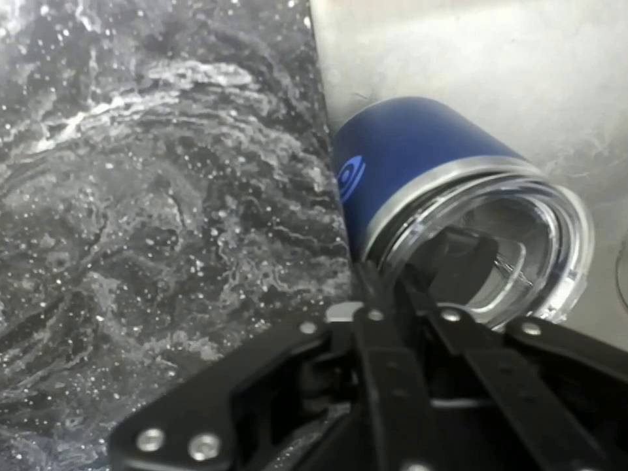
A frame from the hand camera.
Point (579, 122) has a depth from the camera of 31.4 centimeters.
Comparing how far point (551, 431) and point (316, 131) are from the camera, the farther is point (316, 131).
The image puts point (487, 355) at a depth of 10.3 centimeters.
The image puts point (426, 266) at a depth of 17.2 centimeters.
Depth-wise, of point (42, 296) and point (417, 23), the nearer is point (42, 296).
